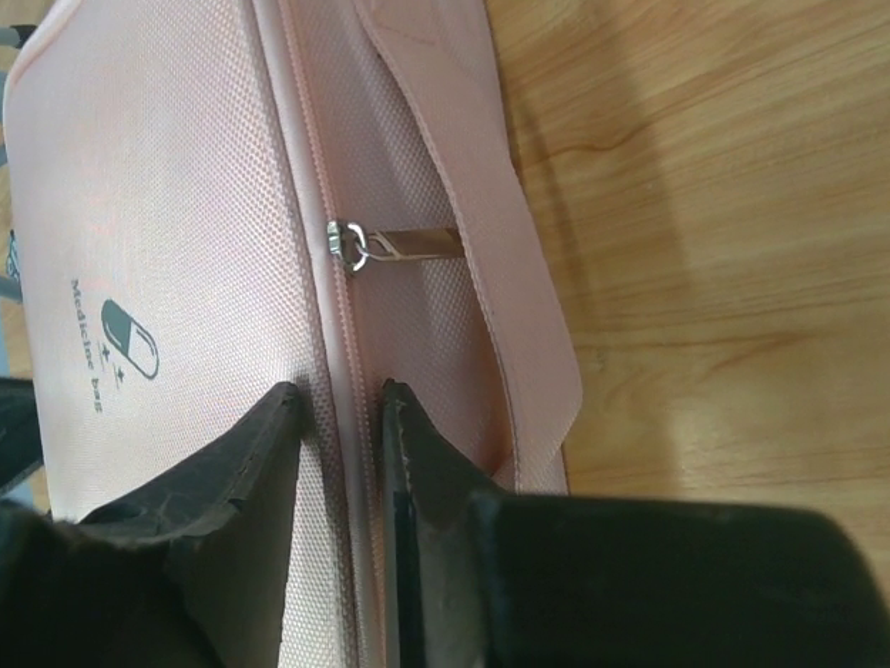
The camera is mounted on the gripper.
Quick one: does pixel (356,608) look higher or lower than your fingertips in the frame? lower
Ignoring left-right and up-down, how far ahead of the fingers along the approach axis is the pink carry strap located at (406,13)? approx. 8.3cm
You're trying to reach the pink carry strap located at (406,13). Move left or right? right
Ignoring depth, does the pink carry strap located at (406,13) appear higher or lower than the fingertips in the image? higher
